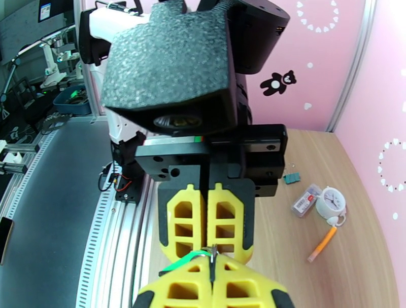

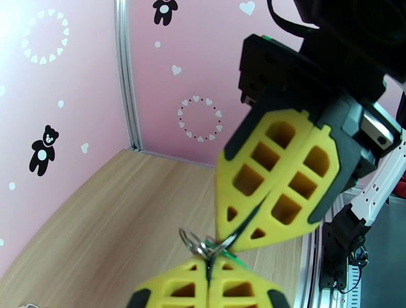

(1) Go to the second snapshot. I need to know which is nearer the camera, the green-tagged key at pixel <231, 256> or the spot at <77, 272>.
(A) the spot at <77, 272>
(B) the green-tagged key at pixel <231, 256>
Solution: (B) the green-tagged key at pixel <231, 256>
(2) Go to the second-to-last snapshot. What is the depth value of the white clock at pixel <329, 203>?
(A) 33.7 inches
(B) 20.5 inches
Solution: (B) 20.5 inches
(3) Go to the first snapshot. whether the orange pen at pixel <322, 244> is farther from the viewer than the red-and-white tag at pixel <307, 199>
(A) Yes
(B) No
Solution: (B) No
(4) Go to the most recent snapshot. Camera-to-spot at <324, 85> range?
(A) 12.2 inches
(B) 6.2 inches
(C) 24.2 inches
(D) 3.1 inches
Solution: (D) 3.1 inches
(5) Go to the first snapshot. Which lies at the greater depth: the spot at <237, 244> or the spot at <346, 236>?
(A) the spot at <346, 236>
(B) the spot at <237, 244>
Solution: (A) the spot at <346, 236>
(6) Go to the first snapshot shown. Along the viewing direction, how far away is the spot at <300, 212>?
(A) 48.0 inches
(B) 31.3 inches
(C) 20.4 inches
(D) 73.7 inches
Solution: (C) 20.4 inches
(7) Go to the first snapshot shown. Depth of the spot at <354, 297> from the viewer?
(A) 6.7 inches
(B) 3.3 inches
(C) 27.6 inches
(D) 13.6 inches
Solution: (D) 13.6 inches
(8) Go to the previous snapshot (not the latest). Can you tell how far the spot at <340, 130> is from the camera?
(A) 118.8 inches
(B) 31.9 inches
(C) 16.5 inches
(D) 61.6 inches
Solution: (B) 31.9 inches
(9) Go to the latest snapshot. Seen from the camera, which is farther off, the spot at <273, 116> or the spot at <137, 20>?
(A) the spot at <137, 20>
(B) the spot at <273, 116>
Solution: (A) the spot at <137, 20>
